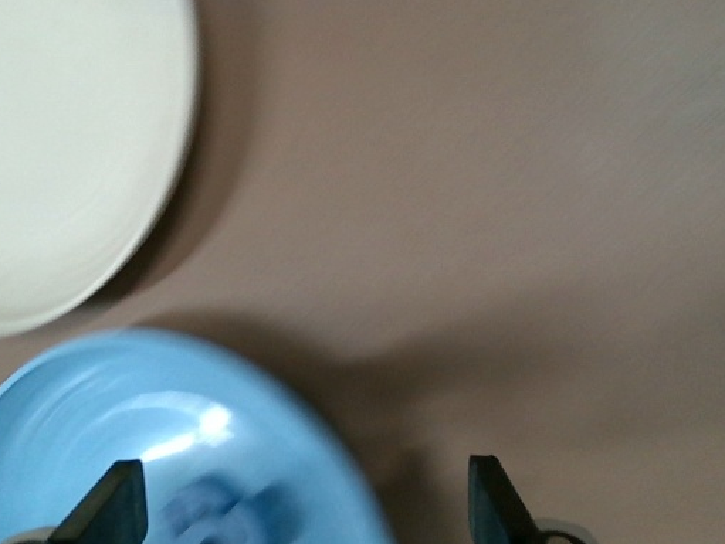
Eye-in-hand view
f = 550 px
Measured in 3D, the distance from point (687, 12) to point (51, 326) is 10.5 inches.
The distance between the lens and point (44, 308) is 8.2 inches.
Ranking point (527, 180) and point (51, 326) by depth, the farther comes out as point (51, 326).
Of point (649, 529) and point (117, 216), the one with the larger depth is point (117, 216).
